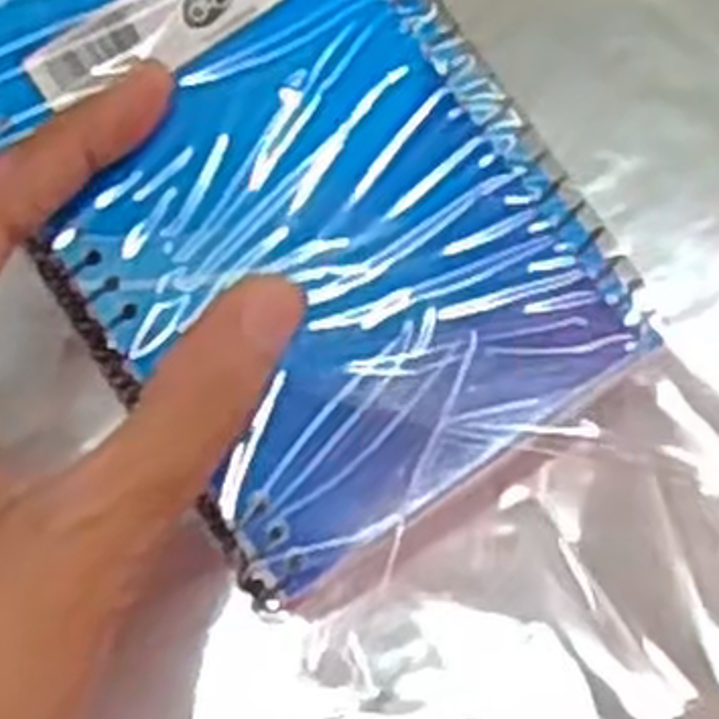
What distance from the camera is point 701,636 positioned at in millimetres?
336

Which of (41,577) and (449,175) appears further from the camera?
(449,175)

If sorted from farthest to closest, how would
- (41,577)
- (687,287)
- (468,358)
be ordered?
(687,287) → (468,358) → (41,577)

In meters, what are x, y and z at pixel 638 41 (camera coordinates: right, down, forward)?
(0.066, -0.075, 0.349)

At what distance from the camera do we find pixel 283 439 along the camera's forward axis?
0.285m

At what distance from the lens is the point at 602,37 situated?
349mm

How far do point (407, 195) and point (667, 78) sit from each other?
0.297 ft

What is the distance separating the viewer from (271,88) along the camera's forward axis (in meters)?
0.297

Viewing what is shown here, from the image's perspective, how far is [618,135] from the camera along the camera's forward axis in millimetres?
345

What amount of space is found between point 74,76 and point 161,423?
0.075m

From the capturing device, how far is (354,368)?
284 millimetres

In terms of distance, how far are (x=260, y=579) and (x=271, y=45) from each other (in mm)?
104

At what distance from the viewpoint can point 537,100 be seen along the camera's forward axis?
0.345 metres

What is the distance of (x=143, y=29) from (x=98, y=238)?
0.141 feet

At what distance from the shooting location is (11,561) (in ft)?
0.852

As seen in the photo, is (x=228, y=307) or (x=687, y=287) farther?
(x=687, y=287)

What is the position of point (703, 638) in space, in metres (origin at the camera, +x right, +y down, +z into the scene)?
(0.077, 0.062, 0.336)

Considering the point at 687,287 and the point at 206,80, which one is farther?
the point at 687,287

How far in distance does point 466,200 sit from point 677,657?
119mm

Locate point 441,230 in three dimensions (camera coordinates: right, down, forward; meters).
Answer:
(0.016, -0.025, 0.290)

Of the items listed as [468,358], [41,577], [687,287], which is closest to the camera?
[41,577]

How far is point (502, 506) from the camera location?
338 mm

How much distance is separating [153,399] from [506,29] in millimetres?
134
